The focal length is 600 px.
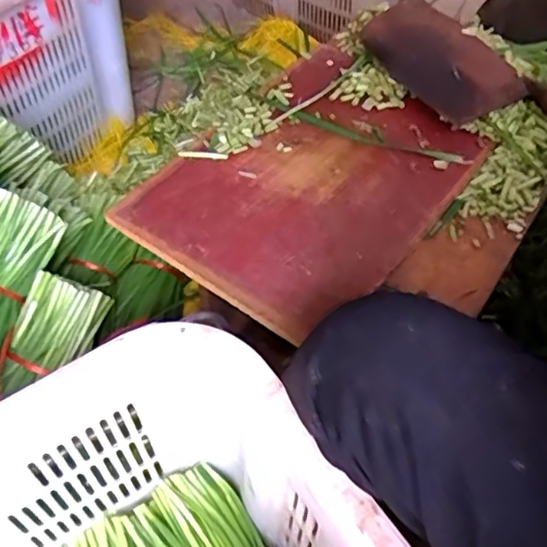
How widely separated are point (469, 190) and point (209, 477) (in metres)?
0.369

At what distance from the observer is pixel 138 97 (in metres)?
1.069

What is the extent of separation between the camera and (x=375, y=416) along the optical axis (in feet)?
1.016

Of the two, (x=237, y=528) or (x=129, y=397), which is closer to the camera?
(x=129, y=397)

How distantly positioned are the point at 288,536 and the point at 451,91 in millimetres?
480

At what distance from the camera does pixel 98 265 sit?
745mm

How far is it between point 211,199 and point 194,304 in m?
0.221

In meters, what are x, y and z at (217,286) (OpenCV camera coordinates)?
(-0.048, 0.011, 0.513)

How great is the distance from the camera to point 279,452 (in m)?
0.389

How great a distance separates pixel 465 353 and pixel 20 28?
2.271 feet

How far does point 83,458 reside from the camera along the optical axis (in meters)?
0.454

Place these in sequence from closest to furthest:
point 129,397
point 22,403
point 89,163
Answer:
point 22,403
point 129,397
point 89,163

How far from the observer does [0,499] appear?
42.3 cm

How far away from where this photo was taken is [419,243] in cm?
55.9

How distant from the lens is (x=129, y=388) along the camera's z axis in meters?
0.435

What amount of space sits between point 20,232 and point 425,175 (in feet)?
1.386

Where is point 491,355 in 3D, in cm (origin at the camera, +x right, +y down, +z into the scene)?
(11.3, 4.2, 31.5)

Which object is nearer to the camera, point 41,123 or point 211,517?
point 211,517

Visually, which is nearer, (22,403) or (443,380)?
(443,380)

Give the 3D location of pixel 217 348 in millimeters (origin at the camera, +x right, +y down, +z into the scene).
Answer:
(-39, 52, 418)

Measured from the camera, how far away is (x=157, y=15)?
4.008 feet

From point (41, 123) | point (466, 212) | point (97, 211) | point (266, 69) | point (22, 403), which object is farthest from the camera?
point (266, 69)

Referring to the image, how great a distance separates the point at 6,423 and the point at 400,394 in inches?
10.15
